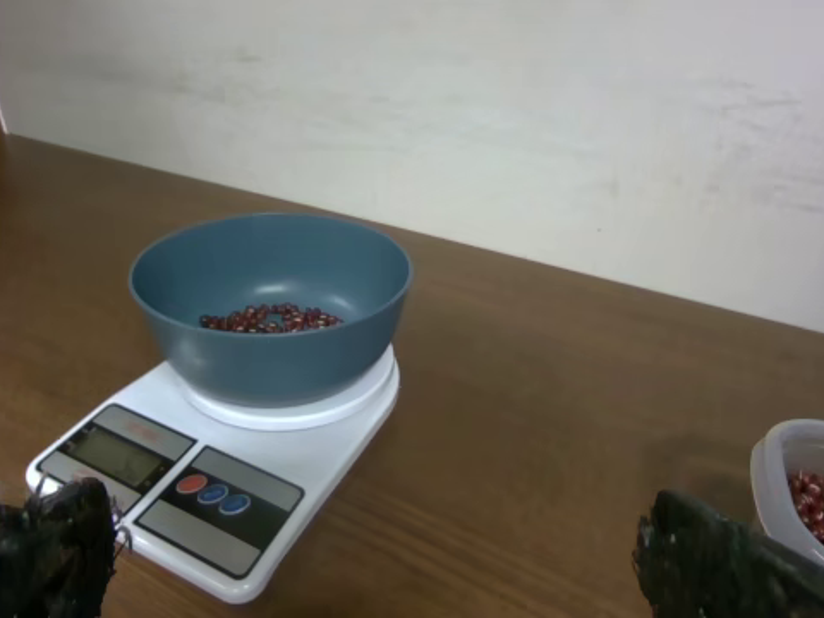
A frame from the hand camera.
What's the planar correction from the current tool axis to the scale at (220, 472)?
left 9.0 centimeters; down 13.4 centimeters
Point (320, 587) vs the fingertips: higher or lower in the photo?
lower
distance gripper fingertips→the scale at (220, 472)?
23.0 centimeters
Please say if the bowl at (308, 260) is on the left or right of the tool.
left
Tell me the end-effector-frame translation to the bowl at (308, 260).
left 5.9 centimeters; down 6.9 centimeters; forward 32.0 centimeters
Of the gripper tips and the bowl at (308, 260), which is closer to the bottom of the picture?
the gripper tips
